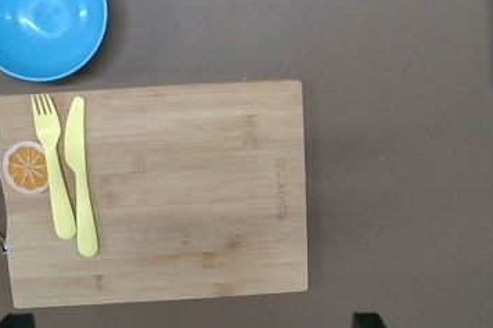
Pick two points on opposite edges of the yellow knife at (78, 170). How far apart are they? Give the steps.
Real size ≈ 16.8 cm
Edge pixels: (72, 102), (87, 256)
Apparent size = √((87 - 72)² + (256 - 102)²) = 155 px
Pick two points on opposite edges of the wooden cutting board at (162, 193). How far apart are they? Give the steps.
Real size ≈ 32.1 cm
Edge pixels: (6, 202), (304, 185)
Apparent size = √((304 - 6)² + (202 - 185)²) = 298 px
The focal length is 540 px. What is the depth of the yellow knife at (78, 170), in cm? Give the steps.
Distance = focal length · real size / apparent size = 540 · 16.8 / 155 = 58.5 cm
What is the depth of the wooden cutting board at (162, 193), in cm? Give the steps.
Distance = focal length · real size / apparent size = 540 · 32.1 / 298 = 58.2 cm
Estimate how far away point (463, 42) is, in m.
0.582
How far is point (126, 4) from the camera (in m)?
0.564
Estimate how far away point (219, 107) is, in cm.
56.7
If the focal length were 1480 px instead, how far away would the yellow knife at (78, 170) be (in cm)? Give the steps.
Distance = focal length · real size / apparent size = 1480 · 16.8 / 155 = 160.4 cm
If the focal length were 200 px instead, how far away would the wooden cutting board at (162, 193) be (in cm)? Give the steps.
Distance = focal length · real size / apparent size = 200 · 32.1 / 298 = 21.5 cm
